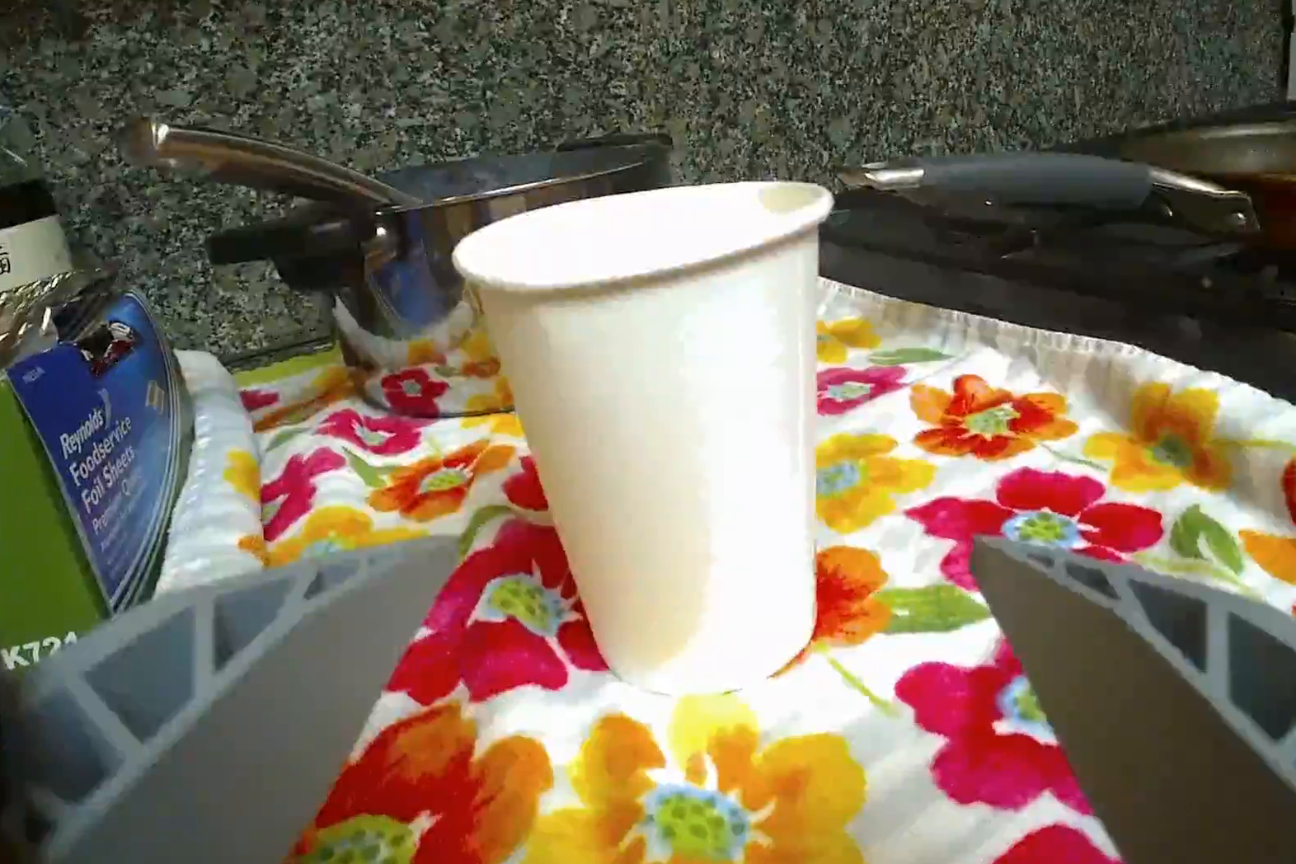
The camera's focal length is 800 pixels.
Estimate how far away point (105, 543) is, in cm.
22.8
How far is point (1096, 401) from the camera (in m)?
0.293
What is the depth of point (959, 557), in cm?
22.1
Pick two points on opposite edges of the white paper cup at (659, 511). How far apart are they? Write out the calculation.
Real size ≈ 12.5 cm
Edges: (640, 192), (670, 692)
Apparent size = √((670 - 640)² + (692 - 192)²) = 501 px
